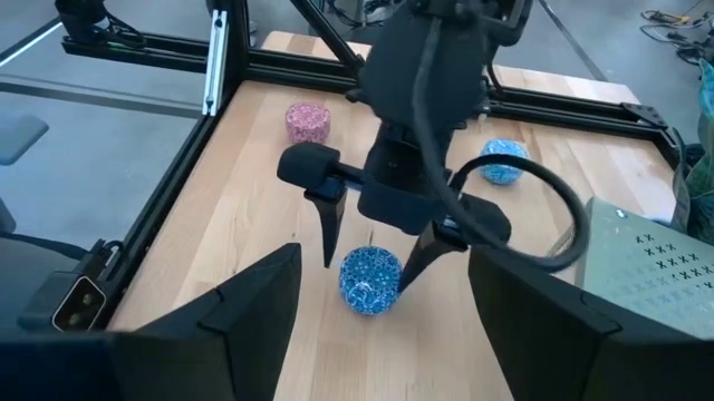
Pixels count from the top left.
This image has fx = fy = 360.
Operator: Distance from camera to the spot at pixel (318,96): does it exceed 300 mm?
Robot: Yes.
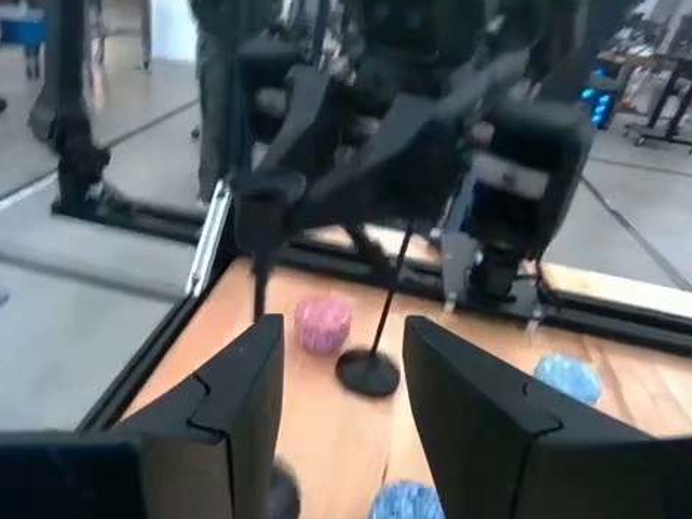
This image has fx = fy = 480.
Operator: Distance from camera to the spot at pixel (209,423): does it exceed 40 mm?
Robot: Yes.
